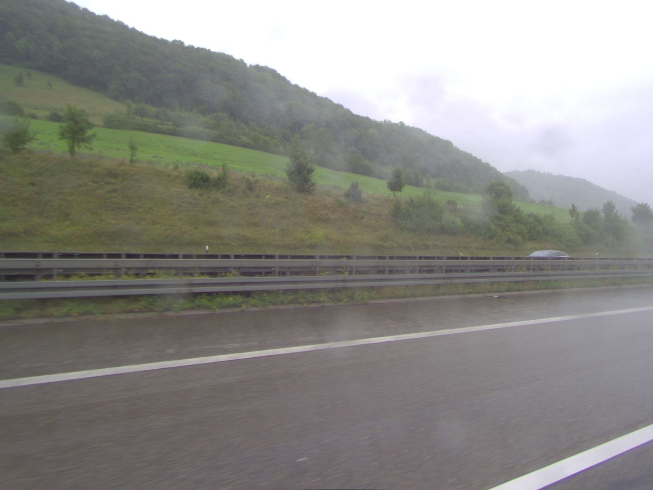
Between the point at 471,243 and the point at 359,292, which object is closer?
the point at 359,292

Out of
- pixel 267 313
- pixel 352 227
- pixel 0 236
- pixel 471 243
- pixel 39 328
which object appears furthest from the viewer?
pixel 471 243

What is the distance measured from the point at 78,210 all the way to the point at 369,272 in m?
27.9

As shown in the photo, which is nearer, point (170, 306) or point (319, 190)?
point (170, 306)

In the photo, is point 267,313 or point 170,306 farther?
point 267,313

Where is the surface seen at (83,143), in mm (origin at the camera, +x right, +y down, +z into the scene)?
(-23213, -9262, 39611)

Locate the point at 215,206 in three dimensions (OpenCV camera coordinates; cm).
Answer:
(-1007, -338, 3713)

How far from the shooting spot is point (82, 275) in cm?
888

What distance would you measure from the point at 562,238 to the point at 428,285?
53751mm

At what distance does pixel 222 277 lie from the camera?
947 cm

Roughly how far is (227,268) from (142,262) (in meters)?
2.06

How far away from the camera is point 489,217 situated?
52430mm

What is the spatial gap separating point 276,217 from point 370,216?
38.7 feet

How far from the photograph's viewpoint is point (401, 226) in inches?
1761

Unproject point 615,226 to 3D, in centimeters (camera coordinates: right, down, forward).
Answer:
(5069, -319, 6832)

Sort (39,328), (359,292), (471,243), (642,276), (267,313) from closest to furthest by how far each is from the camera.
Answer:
1. (39,328)
2. (267,313)
3. (359,292)
4. (642,276)
5. (471,243)

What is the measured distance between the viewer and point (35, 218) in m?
28.3

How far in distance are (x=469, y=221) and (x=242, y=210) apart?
2955 cm

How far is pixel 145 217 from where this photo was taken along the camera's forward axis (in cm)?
3230

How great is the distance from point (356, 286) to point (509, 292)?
21.7ft

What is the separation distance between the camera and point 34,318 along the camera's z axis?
7873mm

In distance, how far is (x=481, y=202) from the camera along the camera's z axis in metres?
54.8

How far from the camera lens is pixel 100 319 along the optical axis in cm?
837
